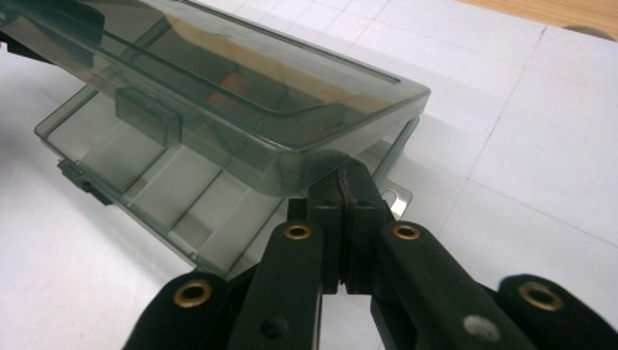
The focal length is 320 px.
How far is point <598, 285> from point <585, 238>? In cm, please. About 2.4 centimeters.
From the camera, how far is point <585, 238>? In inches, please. About 6.6 inches.
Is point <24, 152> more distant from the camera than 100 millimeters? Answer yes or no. Yes.
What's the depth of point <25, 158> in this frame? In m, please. About 0.236 meters.
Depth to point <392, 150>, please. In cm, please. About 16.1 centimeters.
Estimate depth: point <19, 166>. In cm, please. About 23.3 centimeters.
